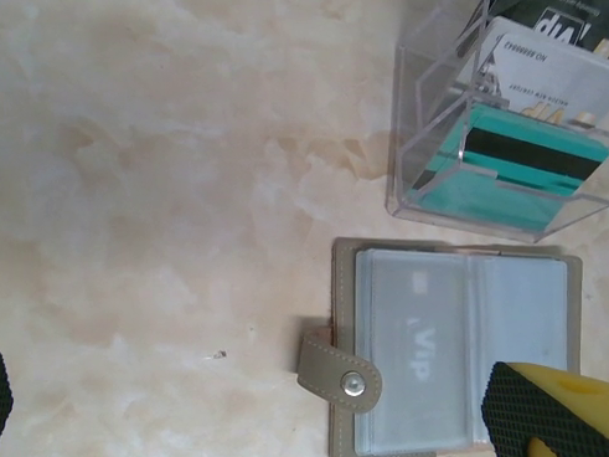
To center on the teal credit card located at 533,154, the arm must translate right.
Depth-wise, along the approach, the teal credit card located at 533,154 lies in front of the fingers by 15.5cm.
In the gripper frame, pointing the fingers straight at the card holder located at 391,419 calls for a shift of 6.7cm to the right and 11.7cm down.
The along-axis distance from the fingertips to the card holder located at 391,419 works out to 9.1cm.
